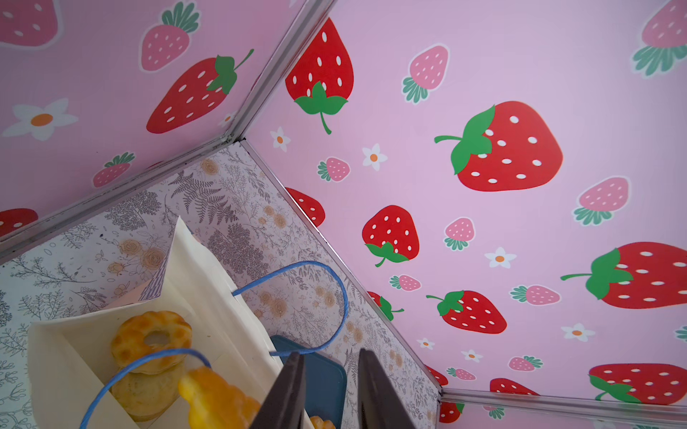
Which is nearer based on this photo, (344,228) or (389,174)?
(389,174)

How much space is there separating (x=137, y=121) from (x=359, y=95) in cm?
39.9

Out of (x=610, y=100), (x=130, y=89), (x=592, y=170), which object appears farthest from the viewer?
(x=592, y=170)

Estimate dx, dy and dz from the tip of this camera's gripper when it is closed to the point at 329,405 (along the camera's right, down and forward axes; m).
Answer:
(-0.013, 0.357, 0.477)

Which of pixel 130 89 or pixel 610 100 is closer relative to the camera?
pixel 130 89

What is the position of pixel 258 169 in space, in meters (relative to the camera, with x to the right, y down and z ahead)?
(-0.216, -0.140, 0.674)

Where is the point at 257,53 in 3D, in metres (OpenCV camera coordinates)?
(-0.152, -0.309, 0.469)

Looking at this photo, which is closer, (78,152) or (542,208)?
(78,152)

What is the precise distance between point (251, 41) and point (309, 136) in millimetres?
226

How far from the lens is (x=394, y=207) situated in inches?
24.27

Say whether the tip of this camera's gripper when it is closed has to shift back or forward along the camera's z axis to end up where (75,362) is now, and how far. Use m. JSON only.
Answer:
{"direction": "forward", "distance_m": 0.194}

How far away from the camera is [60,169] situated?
33.4 cm

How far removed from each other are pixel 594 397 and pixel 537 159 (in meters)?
0.681

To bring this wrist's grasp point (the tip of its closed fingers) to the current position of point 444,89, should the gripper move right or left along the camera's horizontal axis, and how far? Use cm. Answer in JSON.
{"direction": "right", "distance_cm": 20.0}

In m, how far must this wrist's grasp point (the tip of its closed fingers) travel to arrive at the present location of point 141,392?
0.399

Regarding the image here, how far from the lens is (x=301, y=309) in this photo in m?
0.617

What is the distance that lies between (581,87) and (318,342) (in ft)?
2.253

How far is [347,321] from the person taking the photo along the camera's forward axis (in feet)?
2.301

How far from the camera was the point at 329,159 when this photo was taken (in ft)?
2.048

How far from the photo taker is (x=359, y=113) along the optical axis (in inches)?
20.91

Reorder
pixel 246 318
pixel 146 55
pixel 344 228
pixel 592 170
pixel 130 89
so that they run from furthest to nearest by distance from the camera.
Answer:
pixel 344 228 > pixel 592 170 > pixel 130 89 > pixel 146 55 > pixel 246 318

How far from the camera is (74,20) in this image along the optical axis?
8.15 inches

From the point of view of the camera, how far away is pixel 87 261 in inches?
15.27

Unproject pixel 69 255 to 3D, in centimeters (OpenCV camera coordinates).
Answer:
(-41.9, 4.7, 37.8)

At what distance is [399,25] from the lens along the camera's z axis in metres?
0.419

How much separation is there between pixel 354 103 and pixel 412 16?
169mm

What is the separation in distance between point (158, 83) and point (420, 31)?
421 millimetres
